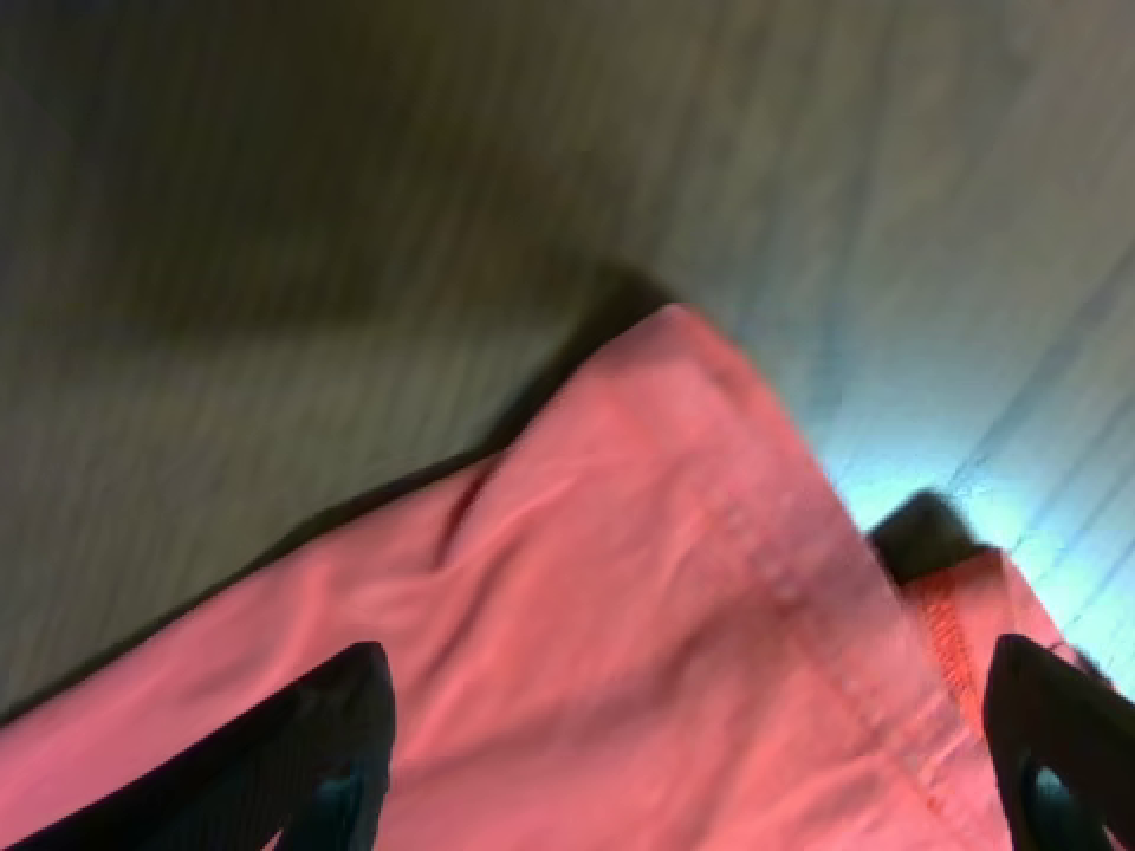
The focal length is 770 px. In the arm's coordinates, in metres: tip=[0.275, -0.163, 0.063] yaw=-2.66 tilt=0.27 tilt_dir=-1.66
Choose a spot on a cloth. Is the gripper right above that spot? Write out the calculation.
Cloth: pixel (677, 689)
Spot straight below the gripper: (634, 514)
Gap right in the image ≈ 0.009 m
Gap up in the image ≈ -0.044 m
Image right, in the arm's axes = (cos(yaw), sin(yaw)) = (cos(-2.66), sin(-2.66)) = (-0.886, -0.463)
Image up, in the arm's axes = (-sin(yaw), cos(yaw)) = (0.463, -0.886)
Move = gap right * image right + gap up * image up = 0.009 * (-0.886, -0.463) + (-0.044) * (0.463, -0.886) = (-0.028, 0.035) m
Goal = tip + move = (0.275, -0.163) + (-0.028, 0.035) = (0.247, -0.128) m
Length of the move = sqrt((-0.028)^2 + 0.035^2) = 0.045 m
Lined up (within 0.02 m)? 0.045 >= 0.02, so no
